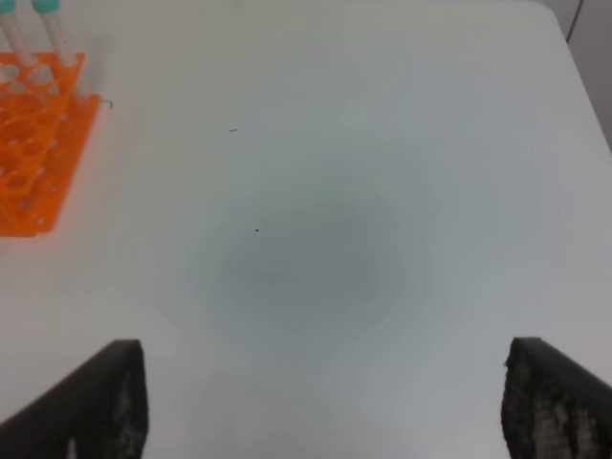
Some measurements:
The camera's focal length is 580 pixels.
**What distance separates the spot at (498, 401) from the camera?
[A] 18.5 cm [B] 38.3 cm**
[B] 38.3 cm

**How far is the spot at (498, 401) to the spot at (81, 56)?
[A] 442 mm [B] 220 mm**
[A] 442 mm

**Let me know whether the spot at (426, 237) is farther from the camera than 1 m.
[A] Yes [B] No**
[B] No

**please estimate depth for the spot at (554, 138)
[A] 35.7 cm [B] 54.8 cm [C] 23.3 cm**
[B] 54.8 cm

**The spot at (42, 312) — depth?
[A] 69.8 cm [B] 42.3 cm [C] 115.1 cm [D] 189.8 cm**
[B] 42.3 cm

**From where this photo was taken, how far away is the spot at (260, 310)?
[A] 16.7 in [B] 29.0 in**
[A] 16.7 in

